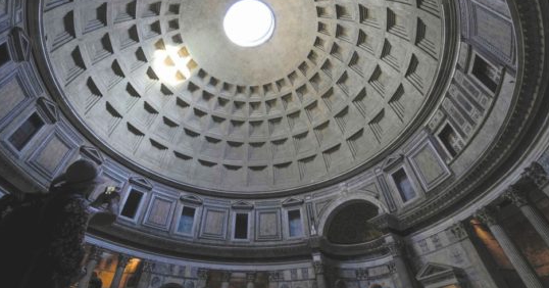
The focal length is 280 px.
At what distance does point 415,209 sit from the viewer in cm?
1624

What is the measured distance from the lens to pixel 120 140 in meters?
20.0

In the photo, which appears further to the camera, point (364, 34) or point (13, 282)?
point (364, 34)

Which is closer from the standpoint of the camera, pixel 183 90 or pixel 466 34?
pixel 466 34

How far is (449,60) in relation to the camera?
15743 millimetres

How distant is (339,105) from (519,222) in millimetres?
13067

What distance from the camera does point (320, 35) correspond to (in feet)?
77.5

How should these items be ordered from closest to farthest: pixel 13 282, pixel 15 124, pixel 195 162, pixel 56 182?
pixel 13 282
pixel 56 182
pixel 15 124
pixel 195 162

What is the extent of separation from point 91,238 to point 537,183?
2104 cm

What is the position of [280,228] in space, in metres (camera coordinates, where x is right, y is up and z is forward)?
(0.31, -6.22, 21.06)

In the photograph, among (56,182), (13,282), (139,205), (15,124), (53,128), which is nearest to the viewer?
(13,282)

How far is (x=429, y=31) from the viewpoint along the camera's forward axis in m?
16.9

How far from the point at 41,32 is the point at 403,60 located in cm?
2139

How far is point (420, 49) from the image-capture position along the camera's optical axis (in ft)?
58.1

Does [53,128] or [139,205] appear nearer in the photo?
[53,128]

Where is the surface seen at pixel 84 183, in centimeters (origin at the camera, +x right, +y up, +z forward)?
(-315, -65, 440)

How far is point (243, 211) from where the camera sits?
21964 mm

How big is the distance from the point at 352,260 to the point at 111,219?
17093mm

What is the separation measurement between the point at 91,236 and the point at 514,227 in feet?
72.9

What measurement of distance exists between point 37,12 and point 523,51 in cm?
2075

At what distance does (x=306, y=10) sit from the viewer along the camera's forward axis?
23034 millimetres

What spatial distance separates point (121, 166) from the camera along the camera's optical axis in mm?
19299

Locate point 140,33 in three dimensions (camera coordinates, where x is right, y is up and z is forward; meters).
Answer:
(-10.31, 8.46, 20.53)
